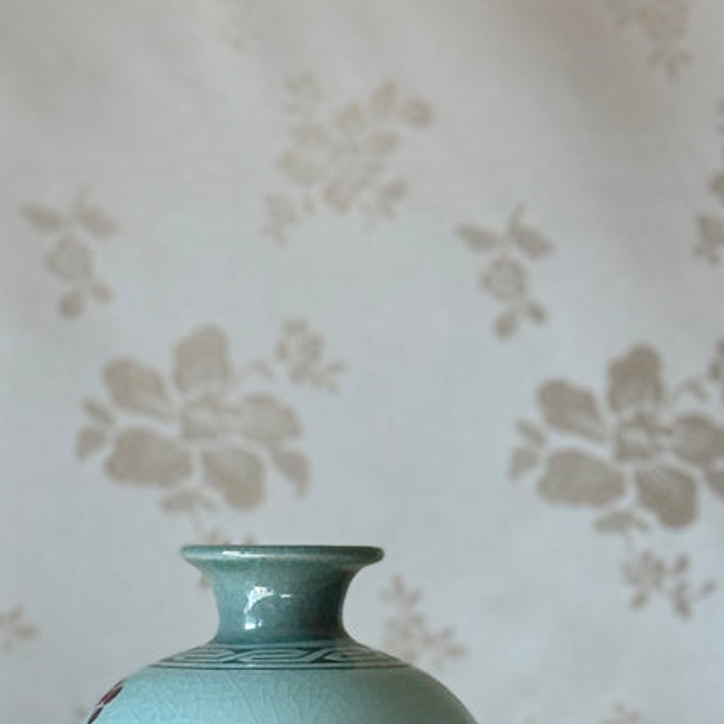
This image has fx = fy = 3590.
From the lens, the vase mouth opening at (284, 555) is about 107.6 cm away.
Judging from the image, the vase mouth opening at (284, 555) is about 6.1 cm long.
